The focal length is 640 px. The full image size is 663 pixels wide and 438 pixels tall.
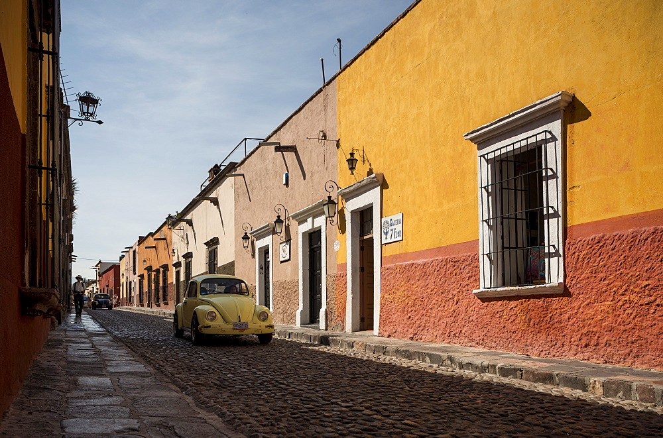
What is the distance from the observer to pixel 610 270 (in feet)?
23.8

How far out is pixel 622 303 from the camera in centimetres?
707

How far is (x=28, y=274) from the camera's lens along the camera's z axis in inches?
255

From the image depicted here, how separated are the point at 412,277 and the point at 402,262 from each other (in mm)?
478

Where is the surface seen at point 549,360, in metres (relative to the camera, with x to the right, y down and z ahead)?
(2.60, 1.69, 7.65)

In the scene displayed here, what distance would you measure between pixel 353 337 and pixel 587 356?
5183 mm

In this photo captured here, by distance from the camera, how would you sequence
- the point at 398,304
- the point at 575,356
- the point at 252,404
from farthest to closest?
1. the point at 398,304
2. the point at 575,356
3. the point at 252,404

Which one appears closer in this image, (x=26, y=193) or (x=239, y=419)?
(x=239, y=419)

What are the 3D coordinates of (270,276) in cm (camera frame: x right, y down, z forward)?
(-185, 174, 1936)

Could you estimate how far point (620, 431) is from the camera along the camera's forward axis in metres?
4.39

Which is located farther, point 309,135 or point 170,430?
point 309,135

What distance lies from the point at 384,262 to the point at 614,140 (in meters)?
5.81

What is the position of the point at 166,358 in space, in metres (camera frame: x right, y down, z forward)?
(-2.43, 2.06, 9.44)

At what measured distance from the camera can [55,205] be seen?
10664 millimetres

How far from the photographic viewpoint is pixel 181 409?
17.1 feet

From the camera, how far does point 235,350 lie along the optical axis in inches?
421

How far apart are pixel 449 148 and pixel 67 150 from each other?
16713 mm

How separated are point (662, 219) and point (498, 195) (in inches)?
109

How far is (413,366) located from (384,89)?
20.0ft

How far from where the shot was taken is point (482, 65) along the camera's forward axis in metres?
9.57

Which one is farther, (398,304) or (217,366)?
(398,304)

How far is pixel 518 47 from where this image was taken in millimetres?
8852

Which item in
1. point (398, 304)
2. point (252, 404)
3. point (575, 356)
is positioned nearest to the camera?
point (252, 404)
